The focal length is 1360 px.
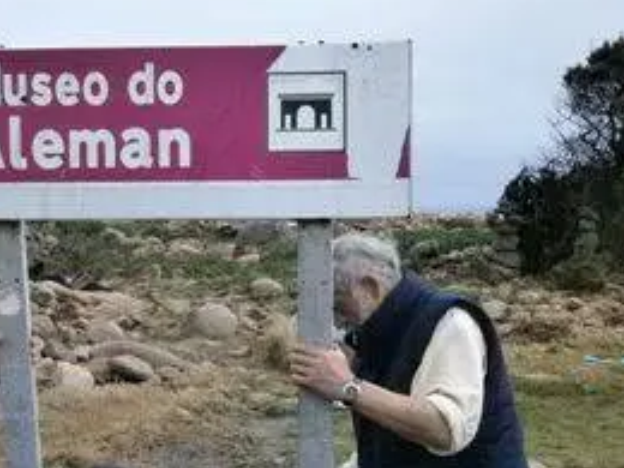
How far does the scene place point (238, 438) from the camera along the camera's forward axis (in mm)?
11170

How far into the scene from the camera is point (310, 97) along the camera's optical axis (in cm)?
375

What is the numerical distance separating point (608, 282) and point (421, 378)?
19295mm

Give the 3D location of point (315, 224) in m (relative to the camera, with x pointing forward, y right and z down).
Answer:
(3.78, 0.01, -0.03)

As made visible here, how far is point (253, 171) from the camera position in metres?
3.75

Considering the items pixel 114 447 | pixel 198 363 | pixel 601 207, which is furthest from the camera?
pixel 601 207

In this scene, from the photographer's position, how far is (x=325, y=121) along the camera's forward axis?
3.74 metres

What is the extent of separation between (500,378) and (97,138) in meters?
1.32

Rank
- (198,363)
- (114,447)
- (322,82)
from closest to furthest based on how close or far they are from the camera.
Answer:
1. (322,82)
2. (114,447)
3. (198,363)

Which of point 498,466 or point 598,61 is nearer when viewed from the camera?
point 498,466

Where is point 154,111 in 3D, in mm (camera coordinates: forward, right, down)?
(3775, -436, -339)

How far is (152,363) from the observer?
46.4ft

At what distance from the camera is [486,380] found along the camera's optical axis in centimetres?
384

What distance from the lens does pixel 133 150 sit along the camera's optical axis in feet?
12.4

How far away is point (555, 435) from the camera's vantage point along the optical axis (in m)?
11.2

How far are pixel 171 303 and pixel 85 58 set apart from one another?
16.2 meters

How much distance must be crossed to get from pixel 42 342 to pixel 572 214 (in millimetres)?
12523

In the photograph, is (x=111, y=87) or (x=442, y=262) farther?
(x=442, y=262)

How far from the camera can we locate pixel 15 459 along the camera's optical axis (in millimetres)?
3905

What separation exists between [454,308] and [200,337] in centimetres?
1327

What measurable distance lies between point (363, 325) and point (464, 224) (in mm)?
36424

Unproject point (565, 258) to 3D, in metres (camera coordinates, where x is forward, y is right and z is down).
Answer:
(24.11, 4.39, 0.43)

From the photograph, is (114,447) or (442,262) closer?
(114,447)
